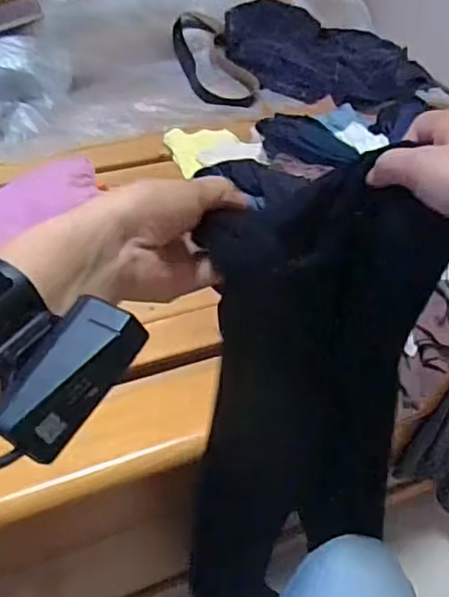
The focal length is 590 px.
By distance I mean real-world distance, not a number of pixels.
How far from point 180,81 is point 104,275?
1.191 metres

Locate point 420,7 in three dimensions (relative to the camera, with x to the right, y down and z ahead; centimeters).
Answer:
(79.6, -117.6, 242.7)

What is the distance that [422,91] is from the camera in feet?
4.687

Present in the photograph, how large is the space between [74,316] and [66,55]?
3.951ft

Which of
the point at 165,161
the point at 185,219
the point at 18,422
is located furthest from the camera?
the point at 165,161

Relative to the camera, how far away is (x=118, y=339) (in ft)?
0.825

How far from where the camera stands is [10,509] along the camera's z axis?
585 millimetres

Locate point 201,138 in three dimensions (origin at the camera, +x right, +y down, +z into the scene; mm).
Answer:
(-47, -332, 1248)

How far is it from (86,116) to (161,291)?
103.9 centimetres

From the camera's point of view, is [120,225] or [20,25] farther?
[20,25]

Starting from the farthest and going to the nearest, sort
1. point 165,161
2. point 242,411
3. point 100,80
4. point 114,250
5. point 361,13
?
point 361,13 → point 100,80 → point 165,161 → point 242,411 → point 114,250

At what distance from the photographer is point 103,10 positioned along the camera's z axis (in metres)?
1.375

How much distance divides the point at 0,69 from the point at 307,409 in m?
0.931

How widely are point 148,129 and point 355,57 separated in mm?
539

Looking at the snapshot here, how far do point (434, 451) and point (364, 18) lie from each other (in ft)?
4.000

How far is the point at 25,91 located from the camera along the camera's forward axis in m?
1.235

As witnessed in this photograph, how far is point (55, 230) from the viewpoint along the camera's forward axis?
286 mm

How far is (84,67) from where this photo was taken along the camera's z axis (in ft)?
4.362

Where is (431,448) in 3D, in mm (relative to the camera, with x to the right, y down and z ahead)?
(313, 227, 872)

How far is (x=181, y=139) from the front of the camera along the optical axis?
1246 mm

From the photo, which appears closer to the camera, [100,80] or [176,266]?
[176,266]

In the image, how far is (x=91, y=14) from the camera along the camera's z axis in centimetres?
135.7

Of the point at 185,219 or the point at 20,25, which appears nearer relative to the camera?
the point at 185,219
